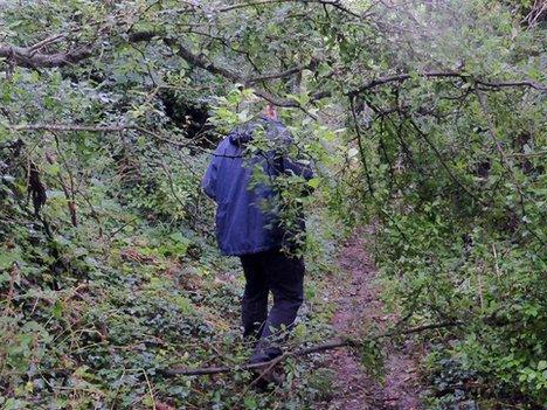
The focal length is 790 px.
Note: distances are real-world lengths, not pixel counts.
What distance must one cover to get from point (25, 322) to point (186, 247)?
15.7 feet

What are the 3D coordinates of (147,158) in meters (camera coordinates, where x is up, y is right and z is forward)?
(0.36, -0.95, 5.99)

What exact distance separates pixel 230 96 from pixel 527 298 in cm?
208

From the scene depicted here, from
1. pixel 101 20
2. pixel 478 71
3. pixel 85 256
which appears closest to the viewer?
pixel 478 71

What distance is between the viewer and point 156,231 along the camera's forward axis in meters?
9.27

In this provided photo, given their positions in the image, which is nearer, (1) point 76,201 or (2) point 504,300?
(2) point 504,300

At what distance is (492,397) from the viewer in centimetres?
558

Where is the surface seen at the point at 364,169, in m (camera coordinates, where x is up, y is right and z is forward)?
(0.22, 0.57, 4.98)

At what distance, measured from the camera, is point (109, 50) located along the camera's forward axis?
5.50 meters

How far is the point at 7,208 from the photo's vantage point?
5587 mm

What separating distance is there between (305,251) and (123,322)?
169cm

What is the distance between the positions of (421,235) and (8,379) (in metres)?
2.58

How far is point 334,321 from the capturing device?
8.05 metres

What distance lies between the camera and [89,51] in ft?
17.9

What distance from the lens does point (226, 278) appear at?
28.6 feet

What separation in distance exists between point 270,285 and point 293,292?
0.19 m

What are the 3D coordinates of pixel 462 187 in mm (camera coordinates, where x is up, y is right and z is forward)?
(103, 1107, 4666)

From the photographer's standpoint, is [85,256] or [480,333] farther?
[85,256]

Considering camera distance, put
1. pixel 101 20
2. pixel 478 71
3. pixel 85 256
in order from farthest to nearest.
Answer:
pixel 85 256 → pixel 101 20 → pixel 478 71

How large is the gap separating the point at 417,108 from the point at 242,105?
1.05 meters

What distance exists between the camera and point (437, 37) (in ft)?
14.2

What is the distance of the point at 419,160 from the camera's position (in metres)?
4.80
